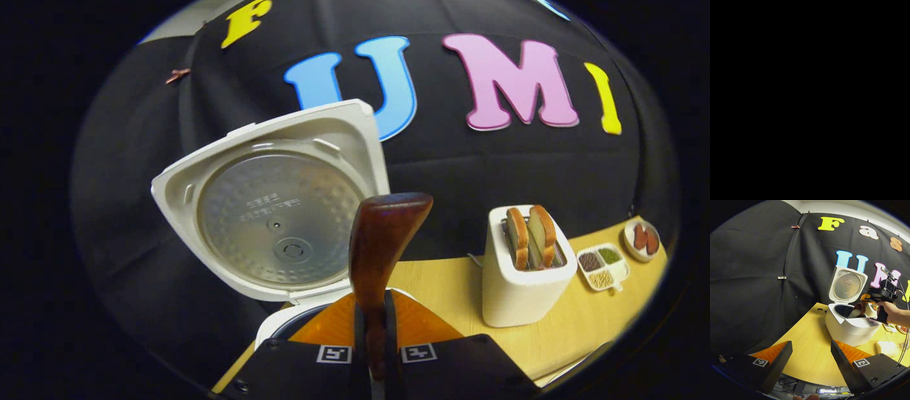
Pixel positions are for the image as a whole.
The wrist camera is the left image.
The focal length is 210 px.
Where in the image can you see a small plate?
[643, 238]

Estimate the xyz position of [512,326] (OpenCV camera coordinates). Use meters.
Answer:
(0.264, 0.252, 0.203)

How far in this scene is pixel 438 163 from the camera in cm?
45.1

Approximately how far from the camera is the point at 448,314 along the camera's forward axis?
0.996 ft

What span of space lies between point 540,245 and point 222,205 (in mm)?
387

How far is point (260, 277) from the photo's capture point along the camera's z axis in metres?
0.231

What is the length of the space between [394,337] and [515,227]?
0.251 m

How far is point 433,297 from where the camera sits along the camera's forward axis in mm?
361

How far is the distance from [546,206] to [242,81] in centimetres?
91.5

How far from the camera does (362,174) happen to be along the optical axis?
0.588ft

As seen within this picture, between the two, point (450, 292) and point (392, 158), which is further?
point (392, 158)

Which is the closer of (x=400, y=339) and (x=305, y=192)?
(x=400, y=339)

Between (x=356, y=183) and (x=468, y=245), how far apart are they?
0.500 meters

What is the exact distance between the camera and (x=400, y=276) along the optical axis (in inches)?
18.07

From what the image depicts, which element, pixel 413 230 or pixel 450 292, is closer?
pixel 413 230

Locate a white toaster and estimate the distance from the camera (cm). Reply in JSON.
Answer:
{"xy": [525, 275], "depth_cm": 17.1}

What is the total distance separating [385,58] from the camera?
369 mm

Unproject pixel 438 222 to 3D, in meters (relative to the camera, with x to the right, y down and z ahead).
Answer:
(0.222, 0.071, 0.515)

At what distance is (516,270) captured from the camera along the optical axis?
0.186 meters

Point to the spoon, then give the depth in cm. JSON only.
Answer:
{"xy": [382, 238], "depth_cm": 7.8}

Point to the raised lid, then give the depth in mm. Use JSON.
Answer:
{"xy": [276, 213], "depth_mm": 196}
